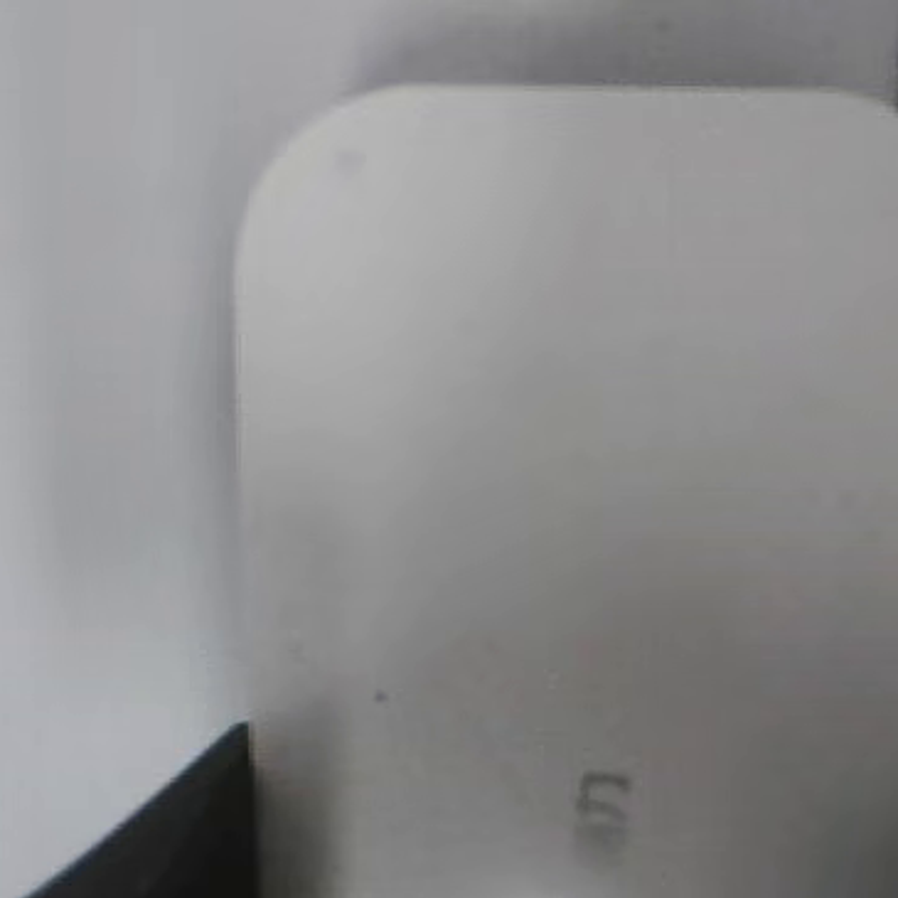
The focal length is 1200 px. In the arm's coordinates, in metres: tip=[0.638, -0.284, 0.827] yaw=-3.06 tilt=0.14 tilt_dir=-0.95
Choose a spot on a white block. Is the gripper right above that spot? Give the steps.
White block: pixel (608, 640)
Where the gripper would land: (596, 799)
Gap right in the image: about 0.002 m
Gap up in the image: about 0.024 m
Image right, in the arm's axes = (cos(yaw), sin(yaw)) = (cos(-3.06), sin(-3.06)) = (-0.997, -0.082)
Image up, in the arm's axes = (-sin(yaw), cos(yaw)) = (0.082, -0.997)
Move = gap right * image right + gap up * image up = 0.002 * (-0.997, -0.082) + 0.024 * (0.082, -0.997) = (0.000, -0.024) m
Target = tip + move = (0.638, -0.284) + (0.000, -0.024) = (0.638, -0.308) m
Length of the move = sqrt(0.000^2 + (-0.024)^2) = 0.024 m
Lined up (within 0.02 m)? 0.024 >= 0.02, so no
